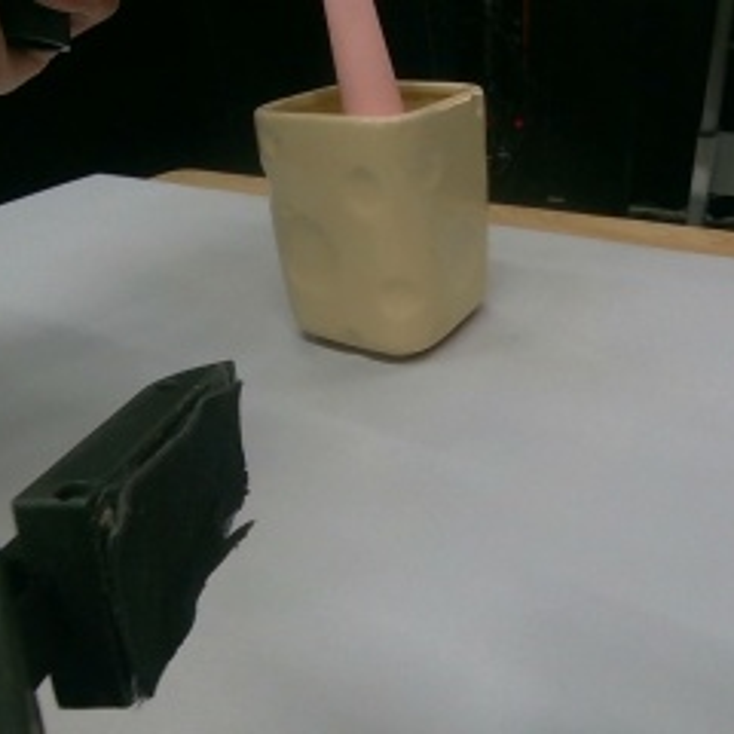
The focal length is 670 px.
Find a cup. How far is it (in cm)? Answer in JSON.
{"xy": [377, 175], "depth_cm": 26.1}
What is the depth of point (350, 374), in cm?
30.5
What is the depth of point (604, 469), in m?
0.240
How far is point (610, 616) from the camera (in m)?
0.188
